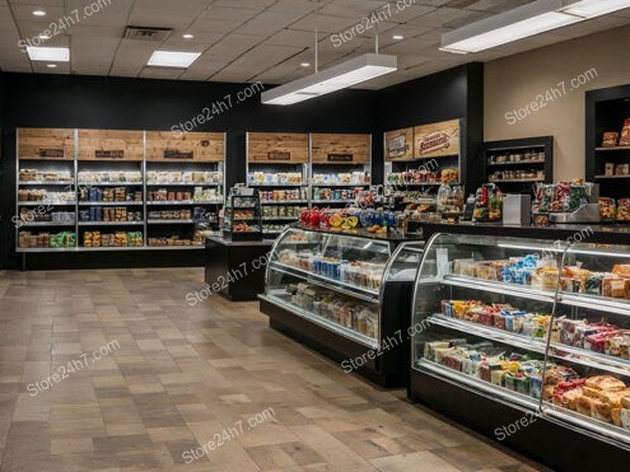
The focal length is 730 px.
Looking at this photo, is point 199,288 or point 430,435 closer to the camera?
point 430,435

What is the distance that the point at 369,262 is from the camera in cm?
610

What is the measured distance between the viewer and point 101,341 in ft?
22.8

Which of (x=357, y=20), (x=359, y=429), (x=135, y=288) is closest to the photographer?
(x=359, y=429)

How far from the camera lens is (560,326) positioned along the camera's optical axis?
13.1ft

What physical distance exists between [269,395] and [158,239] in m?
8.47

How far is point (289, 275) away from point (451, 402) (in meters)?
3.24

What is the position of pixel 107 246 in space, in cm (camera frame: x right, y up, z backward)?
(-367, -18, -1280)

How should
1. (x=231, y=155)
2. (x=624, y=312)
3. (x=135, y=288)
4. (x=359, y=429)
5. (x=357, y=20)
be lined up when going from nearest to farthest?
(x=624, y=312), (x=359, y=429), (x=357, y=20), (x=135, y=288), (x=231, y=155)

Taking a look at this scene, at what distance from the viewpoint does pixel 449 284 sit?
16.2 feet

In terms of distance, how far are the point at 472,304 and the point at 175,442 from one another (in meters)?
2.10

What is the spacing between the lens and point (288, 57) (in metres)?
10.7

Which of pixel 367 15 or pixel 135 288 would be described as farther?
pixel 135 288

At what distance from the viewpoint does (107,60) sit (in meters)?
11.1

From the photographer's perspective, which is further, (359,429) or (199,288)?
(199,288)

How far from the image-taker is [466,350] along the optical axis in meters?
4.73

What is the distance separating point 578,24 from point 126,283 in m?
7.20

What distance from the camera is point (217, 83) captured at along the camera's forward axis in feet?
43.8

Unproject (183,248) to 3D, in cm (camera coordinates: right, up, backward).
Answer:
(-238, -23, -1314)

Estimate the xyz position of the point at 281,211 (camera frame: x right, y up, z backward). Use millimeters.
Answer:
(-623, 455, -13670)

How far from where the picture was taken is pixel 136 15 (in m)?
8.16

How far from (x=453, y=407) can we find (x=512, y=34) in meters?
3.00

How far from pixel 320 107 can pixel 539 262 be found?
1008 centimetres
